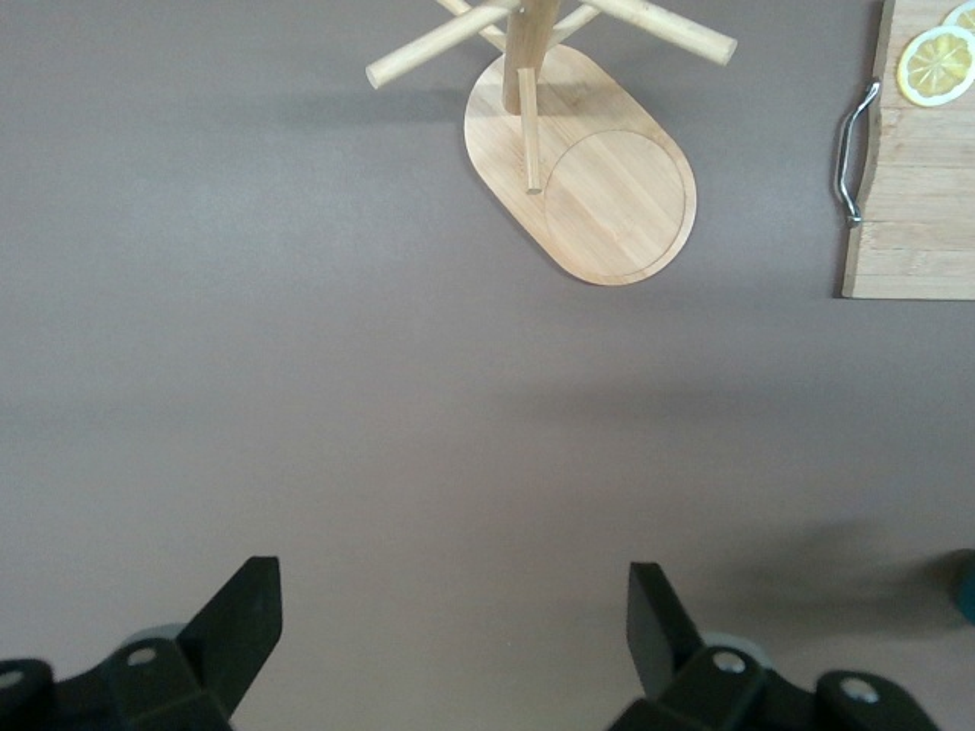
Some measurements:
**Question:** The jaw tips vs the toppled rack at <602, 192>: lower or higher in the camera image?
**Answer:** lower

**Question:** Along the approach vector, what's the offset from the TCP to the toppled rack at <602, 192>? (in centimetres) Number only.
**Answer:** 34.8

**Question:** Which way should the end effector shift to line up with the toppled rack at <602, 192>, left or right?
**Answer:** right

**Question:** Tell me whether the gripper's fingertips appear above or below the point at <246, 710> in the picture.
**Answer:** above

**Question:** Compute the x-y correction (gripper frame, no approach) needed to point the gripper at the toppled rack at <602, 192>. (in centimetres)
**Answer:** 10.2 to the right; 18.3 up

